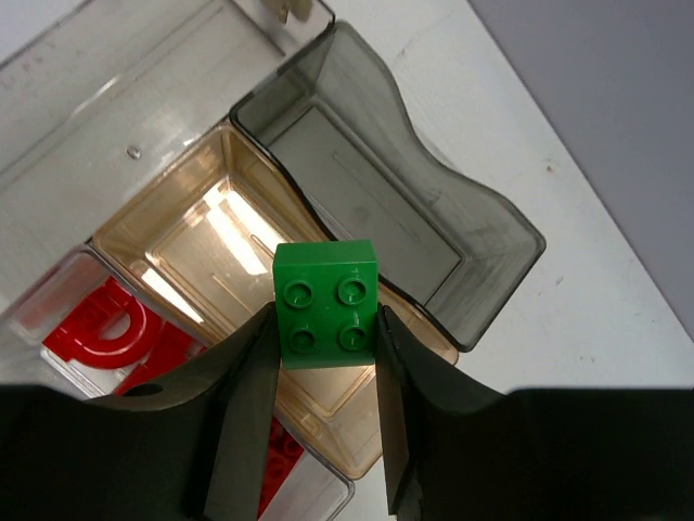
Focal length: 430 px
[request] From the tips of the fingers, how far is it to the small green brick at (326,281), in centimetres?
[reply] 2.1 centimetres
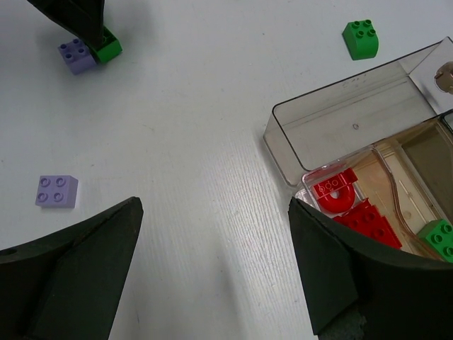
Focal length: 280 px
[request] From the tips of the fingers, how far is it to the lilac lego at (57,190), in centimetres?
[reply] 21.7 centimetres
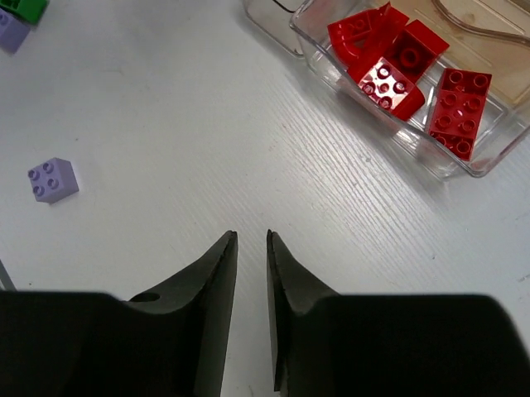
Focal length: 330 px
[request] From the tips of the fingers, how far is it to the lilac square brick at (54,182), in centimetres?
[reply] 23.4 centimetres
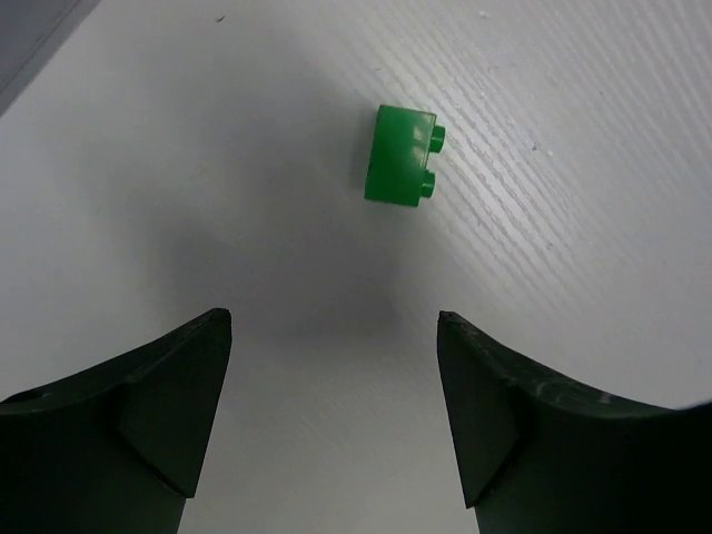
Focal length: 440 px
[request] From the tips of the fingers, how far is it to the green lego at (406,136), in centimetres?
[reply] 6.7 centimetres
